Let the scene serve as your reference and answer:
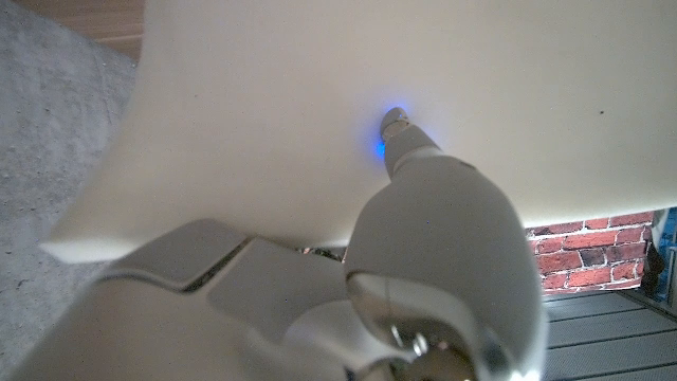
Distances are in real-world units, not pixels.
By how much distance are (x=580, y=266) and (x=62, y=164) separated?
1.464 m

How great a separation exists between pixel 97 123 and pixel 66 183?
0.470 ft

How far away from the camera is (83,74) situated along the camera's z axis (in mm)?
477

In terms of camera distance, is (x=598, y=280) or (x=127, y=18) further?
(x=598, y=280)

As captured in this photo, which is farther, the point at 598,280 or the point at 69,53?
the point at 598,280

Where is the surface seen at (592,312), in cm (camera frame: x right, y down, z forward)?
(177.9, 75.0, 167.8)

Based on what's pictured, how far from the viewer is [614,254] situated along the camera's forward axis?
33.90 inches

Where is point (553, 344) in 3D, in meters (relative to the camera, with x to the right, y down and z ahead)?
(1.330, 0.851, 1.487)

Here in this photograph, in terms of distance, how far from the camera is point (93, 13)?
1.419ft

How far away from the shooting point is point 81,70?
476mm

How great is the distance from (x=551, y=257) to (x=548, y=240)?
0.061m

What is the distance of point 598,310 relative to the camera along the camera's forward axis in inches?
66.56

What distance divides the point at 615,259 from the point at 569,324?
1.104 metres

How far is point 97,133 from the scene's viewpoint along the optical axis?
49.8cm

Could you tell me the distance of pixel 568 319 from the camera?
5.440 feet

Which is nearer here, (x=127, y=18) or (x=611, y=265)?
(x=127, y=18)

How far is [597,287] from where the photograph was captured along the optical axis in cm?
87.0

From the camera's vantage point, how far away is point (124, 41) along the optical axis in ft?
1.742

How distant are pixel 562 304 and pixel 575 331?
0.859ft

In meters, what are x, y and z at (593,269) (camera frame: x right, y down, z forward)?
(0.917, 0.239, 0.862)

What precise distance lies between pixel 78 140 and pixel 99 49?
0.209m
